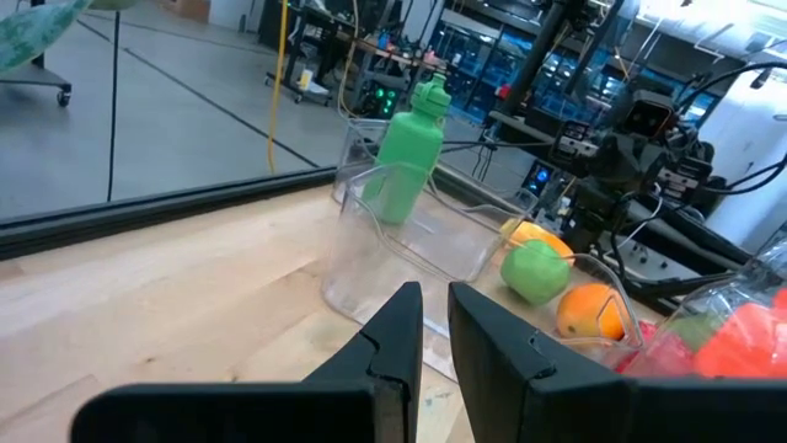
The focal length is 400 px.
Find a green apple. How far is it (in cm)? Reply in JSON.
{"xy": [535, 271], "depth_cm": 47.3}
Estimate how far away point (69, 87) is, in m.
2.236
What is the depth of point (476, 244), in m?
0.497
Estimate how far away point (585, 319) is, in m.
0.415
